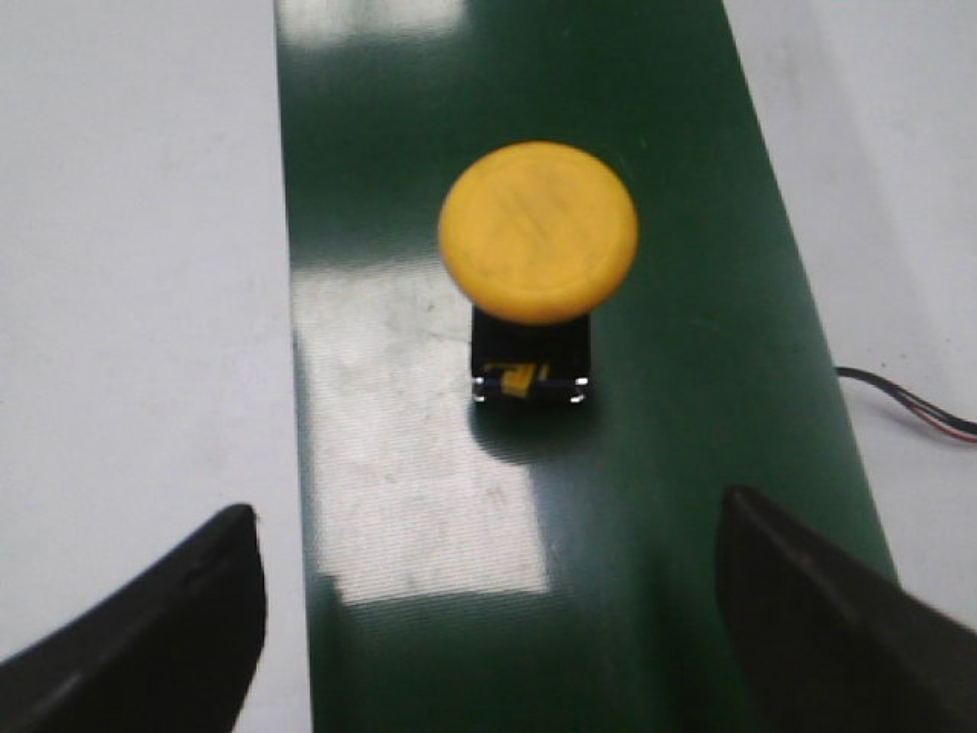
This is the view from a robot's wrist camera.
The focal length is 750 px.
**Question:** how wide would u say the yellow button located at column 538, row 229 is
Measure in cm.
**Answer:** 3.5

